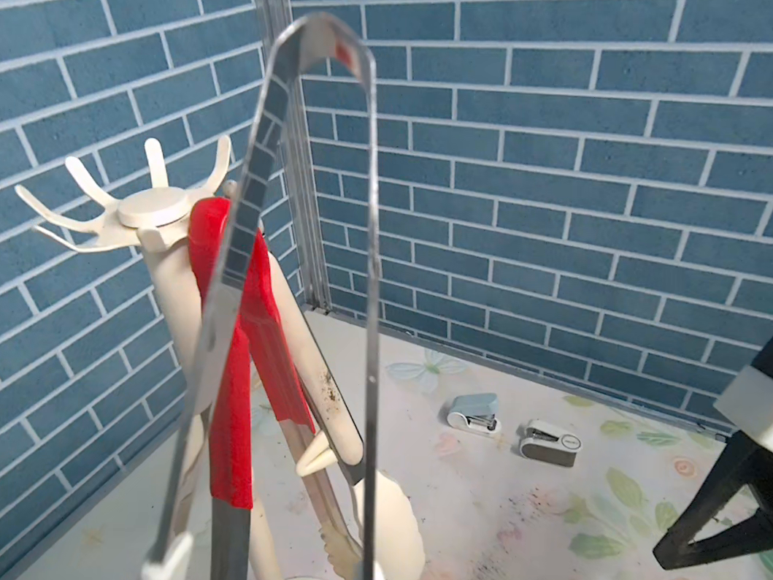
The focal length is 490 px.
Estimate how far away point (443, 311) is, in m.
0.807
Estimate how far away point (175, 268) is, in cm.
20.2
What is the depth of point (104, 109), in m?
0.514
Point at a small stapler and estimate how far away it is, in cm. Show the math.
Pixel: (550, 444)
Endpoints: (521, 436), (579, 450)
Size in the image = √((579 − 521)² + (450 − 436)²) = 60 px
Real size ≈ 6.6 cm
Depth = focal length × real size / size in the image = 490 × 6.6 / 60 = 53.9 cm
